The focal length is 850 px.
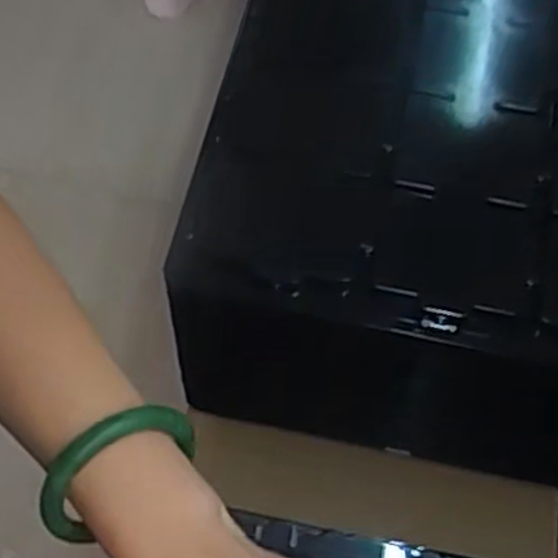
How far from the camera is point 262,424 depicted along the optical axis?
67.6 cm

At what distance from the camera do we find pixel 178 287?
529mm

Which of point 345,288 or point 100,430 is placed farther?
point 345,288

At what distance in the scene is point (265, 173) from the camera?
0.576m

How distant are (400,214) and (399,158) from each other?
1.65 inches

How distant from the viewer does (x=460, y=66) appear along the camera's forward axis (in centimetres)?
60.7

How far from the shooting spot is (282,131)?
59.9 centimetres

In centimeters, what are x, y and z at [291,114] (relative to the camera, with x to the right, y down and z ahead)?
(0.8, -11.2, 60.2)

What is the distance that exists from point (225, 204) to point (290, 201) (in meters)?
0.043

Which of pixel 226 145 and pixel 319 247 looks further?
pixel 226 145

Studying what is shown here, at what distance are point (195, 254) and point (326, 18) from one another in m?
0.217

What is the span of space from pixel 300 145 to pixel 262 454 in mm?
249

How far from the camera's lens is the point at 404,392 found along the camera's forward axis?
0.580m

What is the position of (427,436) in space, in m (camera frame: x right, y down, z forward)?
(0.114, 0.121, 0.642)

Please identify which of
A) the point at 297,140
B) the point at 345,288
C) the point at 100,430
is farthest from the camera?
the point at 297,140

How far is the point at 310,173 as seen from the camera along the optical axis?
0.571m

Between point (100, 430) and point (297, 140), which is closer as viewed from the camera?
point (100, 430)

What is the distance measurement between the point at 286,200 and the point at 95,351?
0.669 feet

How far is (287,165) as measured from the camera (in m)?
0.579

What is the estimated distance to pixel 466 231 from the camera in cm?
54.2

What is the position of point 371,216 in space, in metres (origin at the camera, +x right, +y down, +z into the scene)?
(0.059, -0.039, 0.548)

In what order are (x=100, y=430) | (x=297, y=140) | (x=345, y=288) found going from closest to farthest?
(x=100, y=430)
(x=345, y=288)
(x=297, y=140)

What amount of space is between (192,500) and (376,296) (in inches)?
7.68
